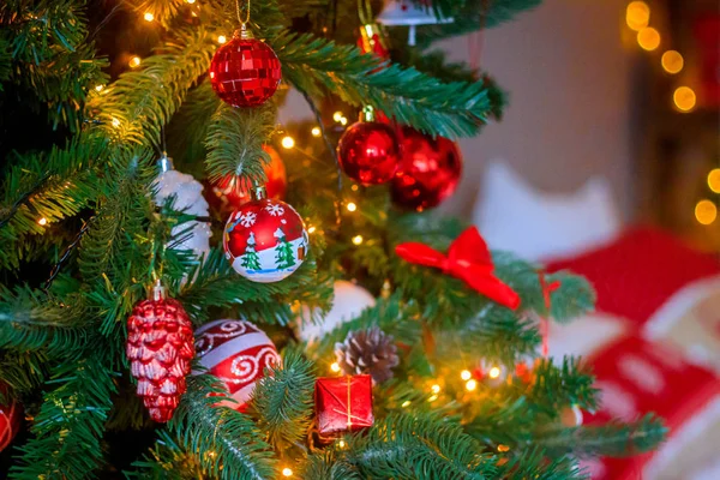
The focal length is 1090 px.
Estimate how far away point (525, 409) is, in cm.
104.5
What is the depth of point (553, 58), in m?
2.885
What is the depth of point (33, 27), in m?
0.857
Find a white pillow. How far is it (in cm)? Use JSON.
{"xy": [543, 216], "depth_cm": 242.3}
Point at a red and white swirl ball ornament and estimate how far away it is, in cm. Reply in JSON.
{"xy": [235, 357], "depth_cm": 91.2}
